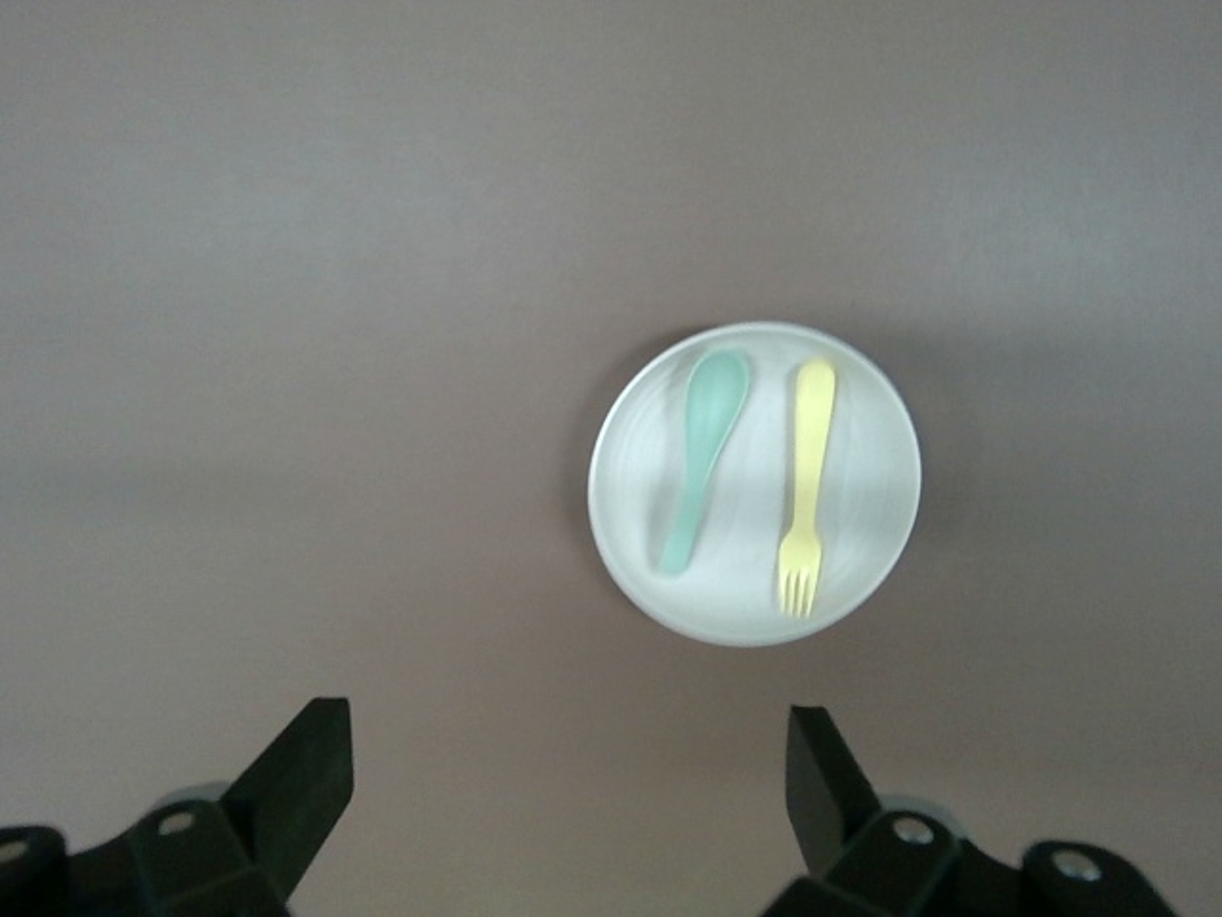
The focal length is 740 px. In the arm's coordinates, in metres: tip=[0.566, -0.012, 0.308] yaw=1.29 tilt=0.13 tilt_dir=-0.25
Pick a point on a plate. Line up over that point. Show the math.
Plate: at (722, 600)
Going straight down, the gripper lands at: (597, 467)
Error right in the image ≈ 0.079 m
Error up in the image ≈ -0.093 m
Image right, in the arm's axes = (cos(yaw), sin(yaw)) = (cos(1.29), sin(1.29)) = (0.277, 0.961)
Image up, in the arm's axes = (-sin(yaw), cos(yaw)) = (-0.961, 0.277)
Move = error right × image right + error up × image up = 0.079 × (0.277, 0.961) + (-0.093) × (-0.961, 0.277) = (0.111, 0.050) m
Target = tip + move = (0.566, -0.012) + (0.111, 0.050) = (0.677, 0.038) m
Length of the move = √(0.111² + 0.050²) = 0.122 m
Already lined up (within 0.02 m)? 0.122 ≥ 0.02, so no
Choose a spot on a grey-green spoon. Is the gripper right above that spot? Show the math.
Grey-green spoon: at (718, 383)
Going straight down, the gripper lands at: (597, 467)
Error right in the image ≈ 0.073 m
Error up in the image ≈ 0.049 m
Image right, in the arm's axes = (cos(yaw), sin(yaw)) = (cos(1.29), sin(1.29)) = (0.277, 0.961)
Image up, in the arm's axes = (-sin(yaw), cos(yaw)) = (-0.961, 0.277)
Move = error right × image right + error up × image up = 0.073 × (0.277, 0.961) + 0.049 × (-0.961, 0.277) = (-0.027, 0.084) m
Target = tip + move = (0.566, -0.012) + (-0.027, 0.084) = (0.539, 0.072) m
Length of the move = √((-0.027)² + 0.084²) = 0.088 m
Lined up (within 0.02 m)? 0.088 ≥ 0.02, so no
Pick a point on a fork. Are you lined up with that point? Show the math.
Fork: at (799, 554)
Going straight down, the gripper lands at: (597, 467)
Error right in the image ≈ 0.127 m
Error up in the image ≈ -0.061 m
Image right, in the arm's axes = (cos(yaw), sin(yaw)) = (cos(1.29), sin(1.29)) = (0.277, 0.961)
Image up, in the arm's axes = (-sin(yaw), cos(yaw)) = (-0.961, 0.277)
Move = error right × image right + error up × image up = 0.127 × (0.277, 0.961) + (-0.061) × (-0.961, 0.277) = (0.094, 0.105) m
Target = tip + move = (0.566, -0.012) + (0.094, 0.105) = (0.660, 0.093) m
Length of the move = √(0.094² + 0.105²) = 0.141 m
Lined up (within 0.02 m)? 0.141 ≥ 0.02, so no
